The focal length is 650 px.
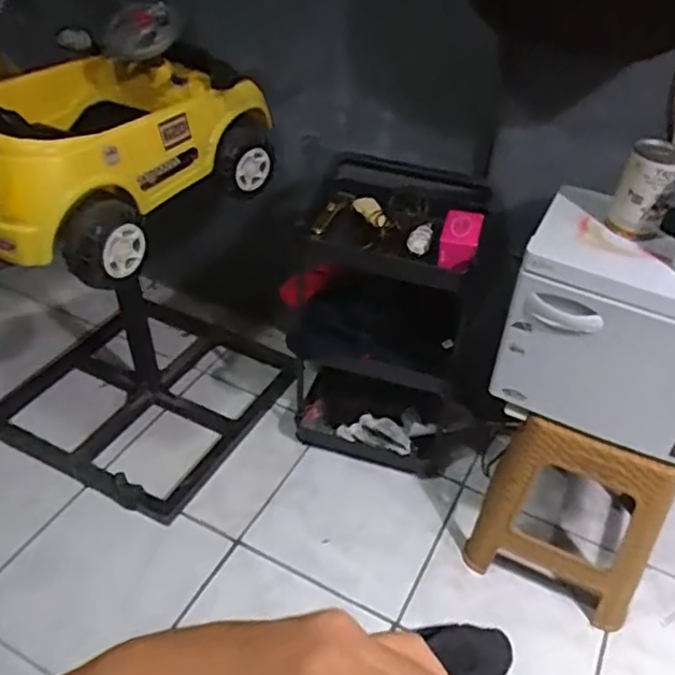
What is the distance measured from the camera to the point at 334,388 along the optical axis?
166.8 cm

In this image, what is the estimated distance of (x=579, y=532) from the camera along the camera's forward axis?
155.2 centimetres

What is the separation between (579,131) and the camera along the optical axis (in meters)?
1.198

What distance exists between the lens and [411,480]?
158.4 cm

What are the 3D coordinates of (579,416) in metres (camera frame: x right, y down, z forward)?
(0.438, 0.142, 1.143)

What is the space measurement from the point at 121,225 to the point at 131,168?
15.5 centimetres

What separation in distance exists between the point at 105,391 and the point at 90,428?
13.1cm

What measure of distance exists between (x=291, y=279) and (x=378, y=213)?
287 millimetres

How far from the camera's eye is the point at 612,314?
0.988 metres

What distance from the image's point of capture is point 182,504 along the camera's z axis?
1.552 meters

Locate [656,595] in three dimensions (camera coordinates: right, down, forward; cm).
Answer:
(70.7, 57.3, 139.9)

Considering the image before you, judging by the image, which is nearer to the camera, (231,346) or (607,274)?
(607,274)

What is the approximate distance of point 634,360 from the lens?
3.370 ft

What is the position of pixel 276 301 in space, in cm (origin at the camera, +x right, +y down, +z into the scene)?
(-15.6, -9.4, 168.8)

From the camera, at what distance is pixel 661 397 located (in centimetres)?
103.8

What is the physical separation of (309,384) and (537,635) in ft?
2.796

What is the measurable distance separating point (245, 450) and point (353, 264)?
0.622 m

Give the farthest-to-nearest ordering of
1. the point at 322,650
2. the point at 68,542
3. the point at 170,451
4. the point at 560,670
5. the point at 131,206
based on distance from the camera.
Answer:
the point at 170,451, the point at 68,542, the point at 560,670, the point at 131,206, the point at 322,650

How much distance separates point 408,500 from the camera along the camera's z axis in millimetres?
1559

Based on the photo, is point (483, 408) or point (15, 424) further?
point (15, 424)

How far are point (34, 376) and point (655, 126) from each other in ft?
5.480

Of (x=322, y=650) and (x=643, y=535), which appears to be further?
(x=643, y=535)

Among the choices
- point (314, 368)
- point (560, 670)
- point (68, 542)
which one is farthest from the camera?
point (314, 368)
